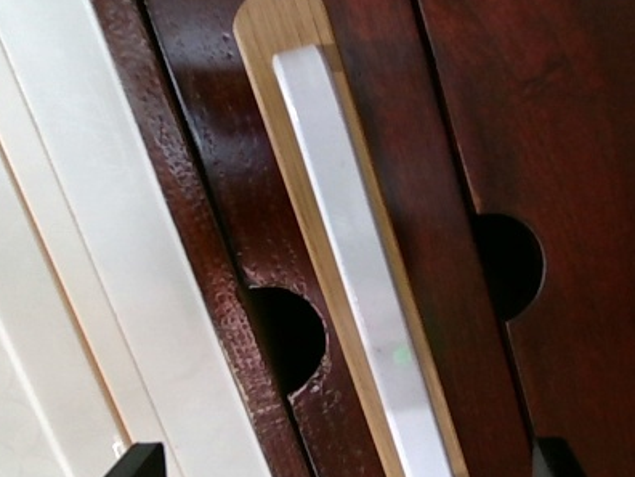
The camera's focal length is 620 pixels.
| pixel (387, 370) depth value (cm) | 19.0 |
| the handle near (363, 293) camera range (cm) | 18.3 |
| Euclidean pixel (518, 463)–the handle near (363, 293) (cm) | 10.8 |
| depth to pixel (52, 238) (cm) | 20.8 |
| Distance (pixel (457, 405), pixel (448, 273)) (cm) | 5.1 |
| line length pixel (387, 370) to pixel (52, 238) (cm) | 11.4 |
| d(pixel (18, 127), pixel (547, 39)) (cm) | 17.1 |
